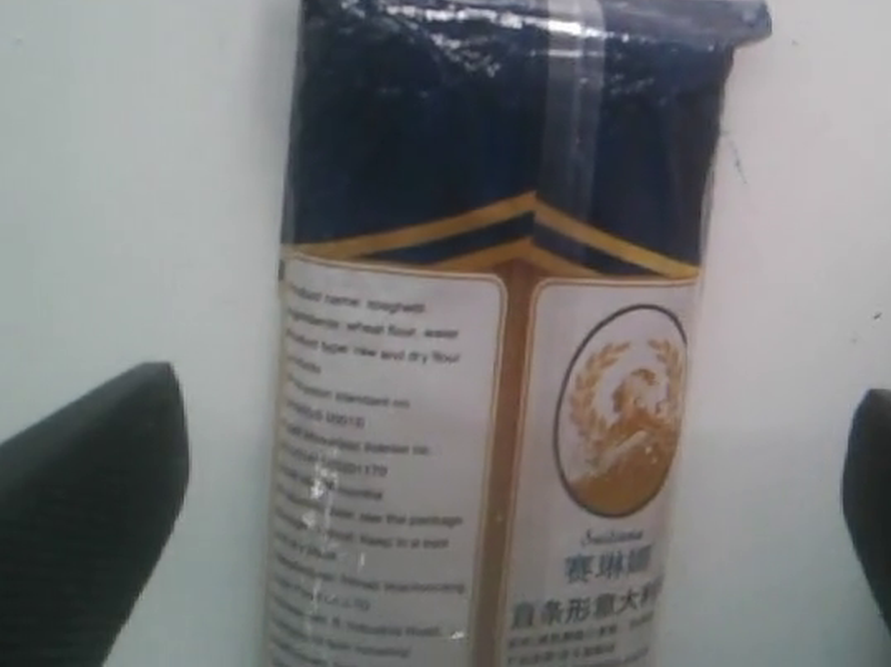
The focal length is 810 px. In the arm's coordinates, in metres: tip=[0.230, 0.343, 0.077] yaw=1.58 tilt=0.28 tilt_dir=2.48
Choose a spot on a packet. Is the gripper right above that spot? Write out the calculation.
Packet: pixel (497, 287)
Going straight down, the gripper lands at: (496, 388)
Error right in the picture: about 0.000 m
Error up in the picture: about 0.018 m
Picture right, in the arm's axes = (cos(yaw), sin(yaw)) = (cos(1.58), sin(1.58)) = (-0.009, 1.000)
Picture up, in the arm's axes = (-sin(yaw), cos(yaw)) = (-1.000, -0.009)
Move = error right * picture right + error up * picture up = 0.000 * (-0.009, 1.000) + 0.018 * (-1.000, -0.009) = (-0.018, 0.000) m
New position = tip + move = (0.230, 0.343) + (-0.018, 0.000) = (0.212, 0.343) m
Distance to move = sqrt((-0.018)^2 + 0.000^2) = 0.018 m
Lined up (within 0.02 m)? 0.018 < 0.02, so yes
